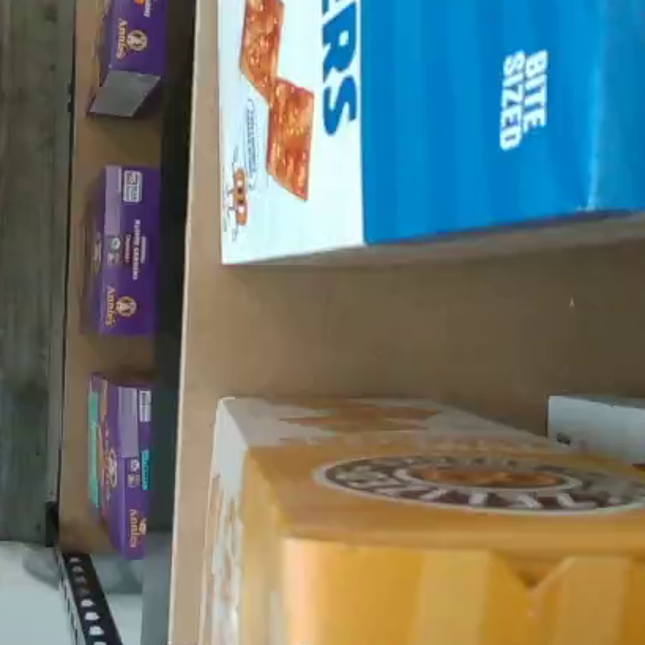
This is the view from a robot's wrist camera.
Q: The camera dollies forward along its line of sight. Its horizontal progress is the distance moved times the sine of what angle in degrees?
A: 19
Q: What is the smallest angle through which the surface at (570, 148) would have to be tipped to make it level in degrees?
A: 89
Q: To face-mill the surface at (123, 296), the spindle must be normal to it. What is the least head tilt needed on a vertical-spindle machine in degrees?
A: 4
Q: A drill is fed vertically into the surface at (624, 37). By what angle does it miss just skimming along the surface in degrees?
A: 70
